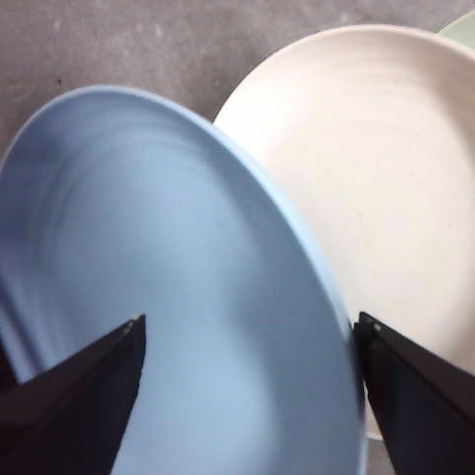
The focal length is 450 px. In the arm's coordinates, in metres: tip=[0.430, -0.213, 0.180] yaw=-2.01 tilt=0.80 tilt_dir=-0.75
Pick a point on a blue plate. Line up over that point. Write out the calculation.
Blue plate: at (176, 298)
Spot straight below the gripper: (211, 355)
Offset right in the picture: about -0.016 m
Offset up in the picture: about 0.024 m
Picture right, in the arm's axes = (cos(yaw), sin(yaw)) = (cos(-2.01), sin(-2.01)) = (-0.425, -0.905)
Picture up, in the arm's axes = (-sin(yaw), cos(yaw)) = (0.905, -0.425)
Move = offset right * picture right + offset up * picture up = -0.016 * (-0.425, -0.905) + 0.024 * (0.905, -0.425) = (0.029, 0.004) m
Goal = tip + move = (0.430, -0.213) + (0.029, 0.004) = (0.459, -0.209) m
Distance to move = sqrt(0.029^2 + 0.004^2) = 0.029 m
Lined up before the move (within 0.02 m)? 0.029 >= 0.02, so no
